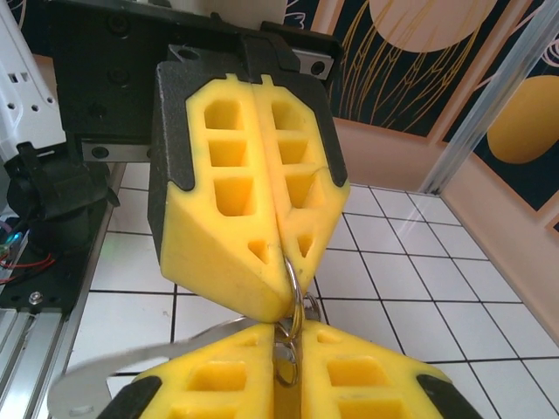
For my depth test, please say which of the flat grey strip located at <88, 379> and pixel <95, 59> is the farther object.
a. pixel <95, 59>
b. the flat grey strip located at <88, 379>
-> b.
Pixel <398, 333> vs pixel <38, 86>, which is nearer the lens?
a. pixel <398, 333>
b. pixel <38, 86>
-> b.
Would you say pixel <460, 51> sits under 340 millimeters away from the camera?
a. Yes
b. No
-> b.
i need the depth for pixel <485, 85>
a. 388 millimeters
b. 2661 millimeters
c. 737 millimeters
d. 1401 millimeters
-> c.
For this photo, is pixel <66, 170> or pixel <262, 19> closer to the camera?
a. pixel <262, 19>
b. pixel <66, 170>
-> a.
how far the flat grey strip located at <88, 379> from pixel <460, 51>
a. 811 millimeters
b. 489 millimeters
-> a.
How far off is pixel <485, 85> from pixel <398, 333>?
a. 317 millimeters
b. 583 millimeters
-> b.
